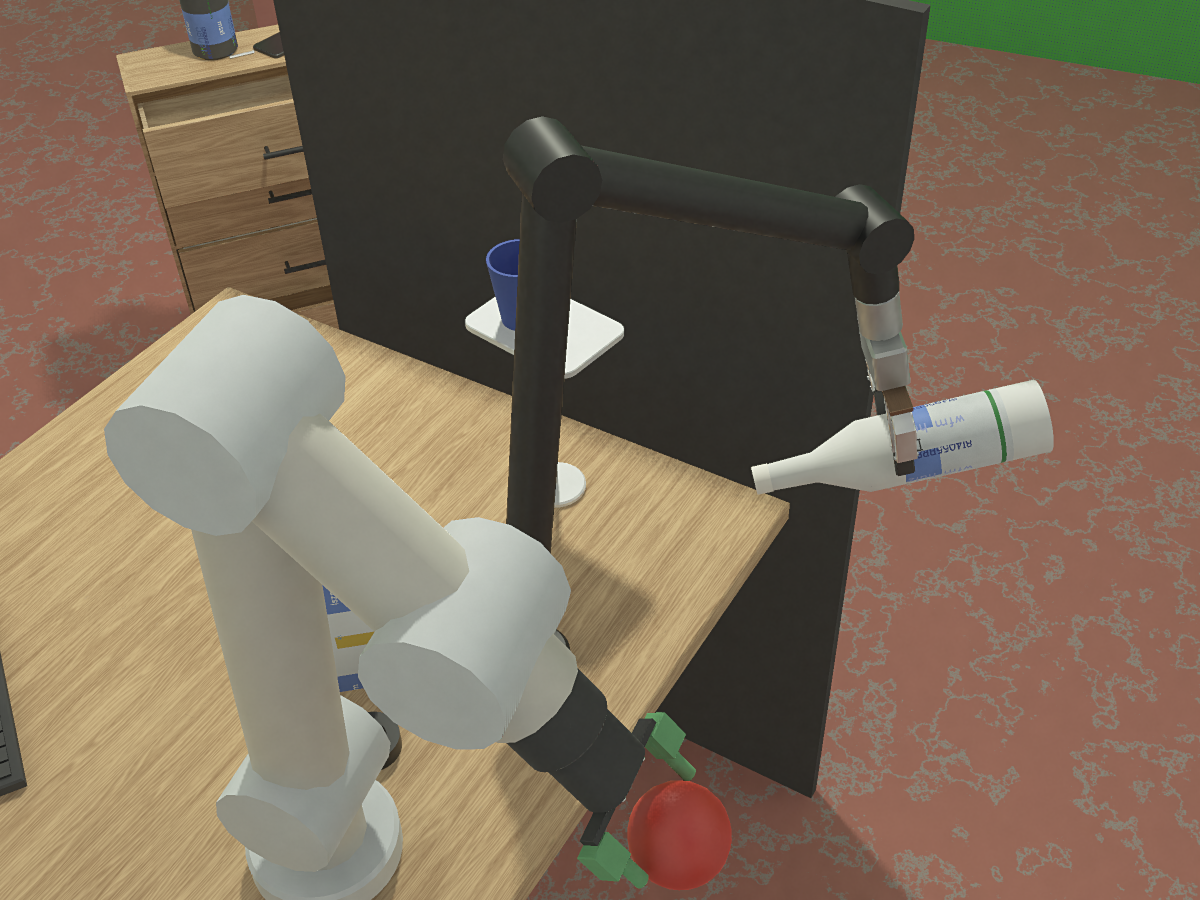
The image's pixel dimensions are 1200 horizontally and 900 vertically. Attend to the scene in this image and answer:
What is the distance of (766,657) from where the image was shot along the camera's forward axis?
2.118 meters

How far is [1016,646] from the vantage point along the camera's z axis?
251.9 centimetres

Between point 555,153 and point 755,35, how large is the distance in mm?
565

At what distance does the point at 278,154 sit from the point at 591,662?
1390 mm

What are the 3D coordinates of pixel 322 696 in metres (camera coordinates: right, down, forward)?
(-0.215, 0.191, 1.048)

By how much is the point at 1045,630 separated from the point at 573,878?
3.322ft

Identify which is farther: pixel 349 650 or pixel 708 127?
pixel 708 127

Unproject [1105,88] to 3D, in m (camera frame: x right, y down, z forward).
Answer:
(1.511, -1.081, 4.041)

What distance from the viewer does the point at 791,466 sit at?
1.403 meters

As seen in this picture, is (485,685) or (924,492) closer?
(485,685)

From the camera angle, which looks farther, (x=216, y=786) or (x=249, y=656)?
(x=216, y=786)

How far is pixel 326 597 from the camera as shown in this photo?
128.5 cm

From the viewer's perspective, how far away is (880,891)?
7.105ft

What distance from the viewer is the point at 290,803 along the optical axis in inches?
43.24

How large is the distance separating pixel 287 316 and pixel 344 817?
1.568 ft

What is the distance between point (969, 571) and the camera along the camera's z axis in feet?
8.718

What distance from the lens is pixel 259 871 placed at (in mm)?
1199
